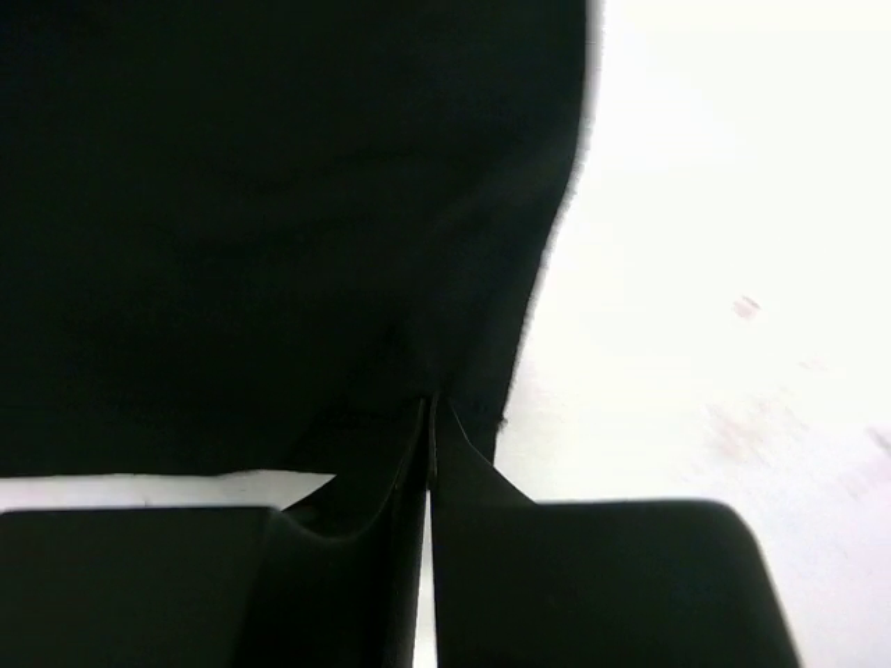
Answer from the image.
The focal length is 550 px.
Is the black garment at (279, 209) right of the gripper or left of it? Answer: Left!
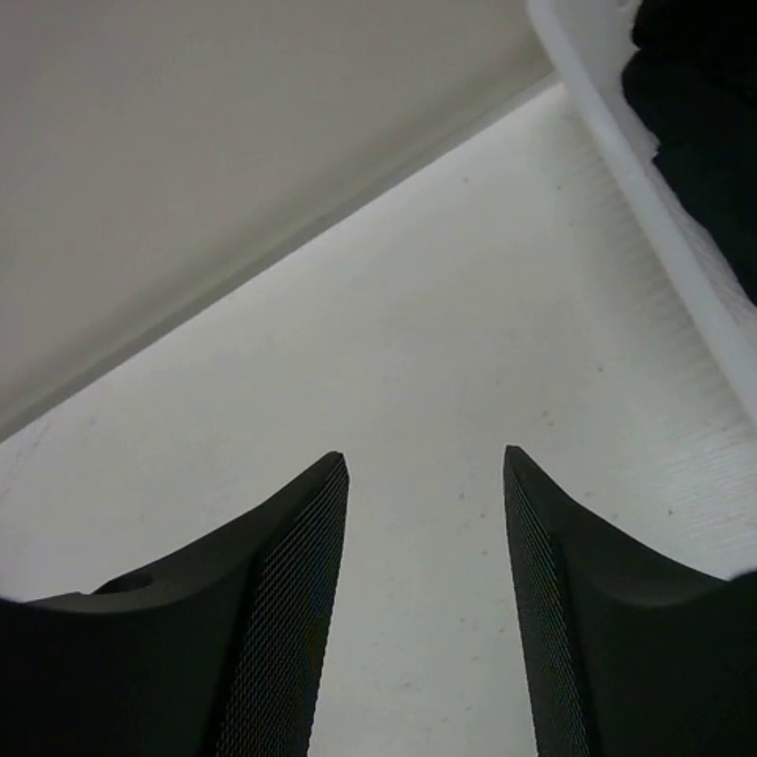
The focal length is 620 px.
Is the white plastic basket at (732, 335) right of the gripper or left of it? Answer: Right!
